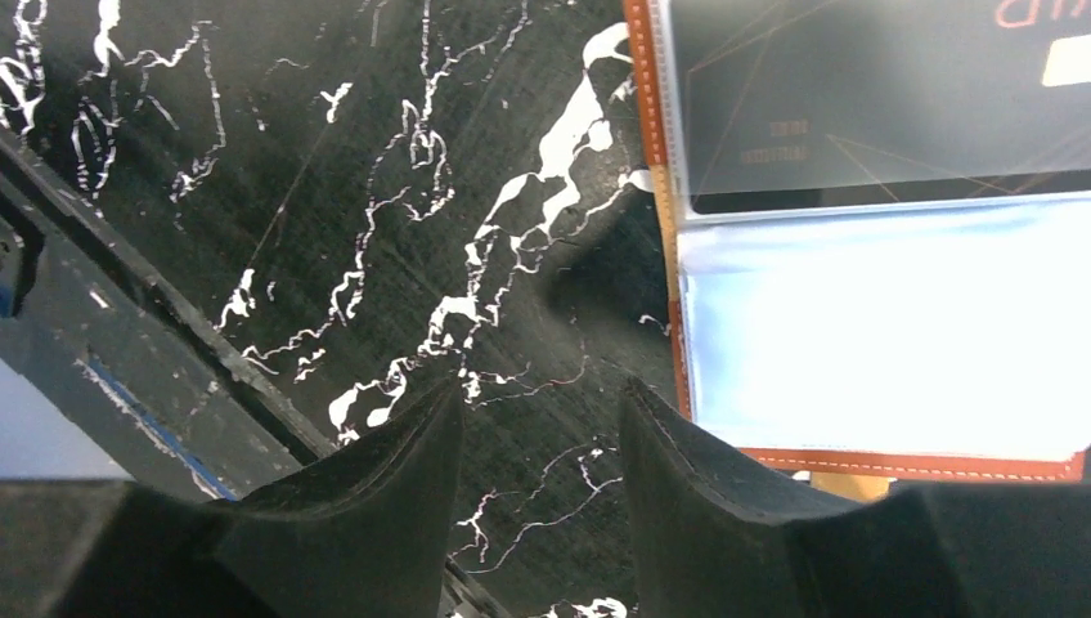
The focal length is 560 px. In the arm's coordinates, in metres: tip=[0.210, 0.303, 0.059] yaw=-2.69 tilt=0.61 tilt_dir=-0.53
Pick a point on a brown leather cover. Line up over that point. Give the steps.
Brown leather cover: at (903, 466)
Going straight down, the gripper lands at: (586, 325)
Offset right in the picture ≈ 0.101 m
Offset up in the picture ≈ -0.031 m
Picture right, in the arm's axes = (cos(yaw), sin(yaw)) = (cos(-2.69), sin(-2.69)) = (-0.900, -0.436)
Picture up, in the arm's axes = (-sin(yaw), cos(yaw)) = (0.436, -0.900)
Move = offset right × picture right + offset up × picture up = 0.101 × (-0.900, -0.436) + (-0.031) × (0.436, -0.900) = (-0.104, -0.016) m
New position = tip + move = (0.210, 0.303) + (-0.104, -0.016) = (0.106, 0.287) m
Length of the move = √((-0.104)² + (-0.016)²) = 0.105 m
Already lined up (within 0.02 m)? 0.105 ≥ 0.02, so no
